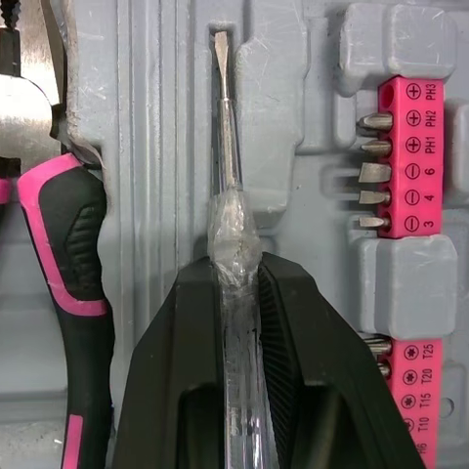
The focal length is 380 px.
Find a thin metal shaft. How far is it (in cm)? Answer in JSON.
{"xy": [231, 180], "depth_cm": 10.5}
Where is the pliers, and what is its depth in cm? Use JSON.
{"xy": [11, 61], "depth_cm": 9.9}
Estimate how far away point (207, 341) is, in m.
0.07
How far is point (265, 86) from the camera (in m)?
0.11
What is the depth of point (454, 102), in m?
0.11
